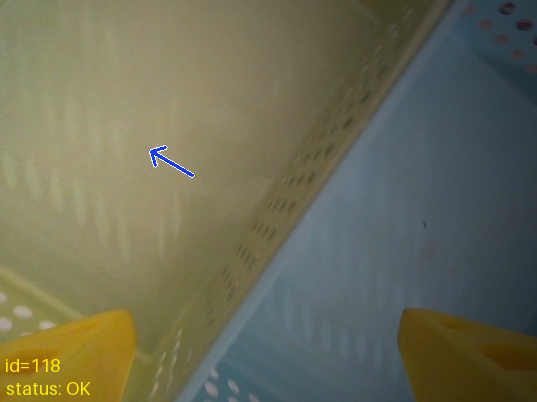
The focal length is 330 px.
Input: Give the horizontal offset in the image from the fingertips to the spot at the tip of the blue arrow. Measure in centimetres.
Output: left 6.9
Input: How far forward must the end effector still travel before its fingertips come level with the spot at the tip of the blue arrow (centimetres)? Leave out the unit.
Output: 12.7
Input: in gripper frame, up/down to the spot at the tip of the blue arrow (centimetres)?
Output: up 1.2
